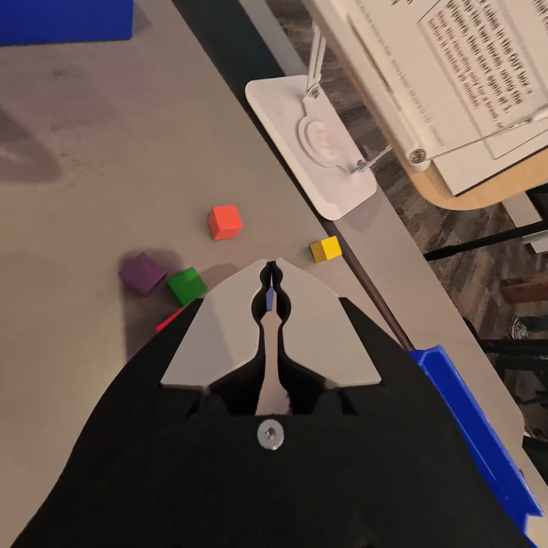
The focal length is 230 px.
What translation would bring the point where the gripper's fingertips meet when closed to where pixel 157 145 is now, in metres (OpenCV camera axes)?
(-0.120, -0.127, 0.094)

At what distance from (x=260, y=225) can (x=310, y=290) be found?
7.46 inches

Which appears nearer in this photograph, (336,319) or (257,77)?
(336,319)

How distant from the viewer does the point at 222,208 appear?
0.754 ft

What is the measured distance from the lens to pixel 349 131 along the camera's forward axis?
1.703 m

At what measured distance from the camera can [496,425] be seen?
0.414m

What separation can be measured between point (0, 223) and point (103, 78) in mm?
171

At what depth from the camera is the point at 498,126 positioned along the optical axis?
7.28 inches

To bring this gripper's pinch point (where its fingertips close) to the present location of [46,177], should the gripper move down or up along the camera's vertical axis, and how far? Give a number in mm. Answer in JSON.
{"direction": "up", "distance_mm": 73}

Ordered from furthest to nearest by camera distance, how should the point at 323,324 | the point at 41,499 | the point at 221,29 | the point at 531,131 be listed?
the point at 221,29 → the point at 531,131 → the point at 41,499 → the point at 323,324

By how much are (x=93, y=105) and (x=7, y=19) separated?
6.7 cm

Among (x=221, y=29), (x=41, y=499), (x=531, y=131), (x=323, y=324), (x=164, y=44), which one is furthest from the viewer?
(x=221, y=29)

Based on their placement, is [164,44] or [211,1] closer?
[164,44]

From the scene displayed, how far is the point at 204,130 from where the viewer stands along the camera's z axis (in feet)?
0.884

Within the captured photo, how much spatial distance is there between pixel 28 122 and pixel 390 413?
314mm

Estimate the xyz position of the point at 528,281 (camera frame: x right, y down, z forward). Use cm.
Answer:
(233.8, 7.2, 211.5)

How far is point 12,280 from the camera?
0.165 metres

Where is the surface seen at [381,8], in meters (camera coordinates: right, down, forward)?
(0.086, -0.212, 0.183)

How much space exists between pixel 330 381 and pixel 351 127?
6.885 feet

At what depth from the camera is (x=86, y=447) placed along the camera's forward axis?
5.2 cm

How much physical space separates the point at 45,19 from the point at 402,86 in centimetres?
30.8

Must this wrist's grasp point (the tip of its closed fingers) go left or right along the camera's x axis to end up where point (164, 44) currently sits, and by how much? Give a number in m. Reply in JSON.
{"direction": "left", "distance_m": 0.128}

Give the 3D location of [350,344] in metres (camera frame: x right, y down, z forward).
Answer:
(0.025, 0.023, 0.076)

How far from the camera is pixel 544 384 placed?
1910 millimetres

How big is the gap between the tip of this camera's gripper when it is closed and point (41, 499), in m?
0.213

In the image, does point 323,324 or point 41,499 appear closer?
point 323,324

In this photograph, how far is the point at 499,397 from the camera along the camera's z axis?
44.1 centimetres
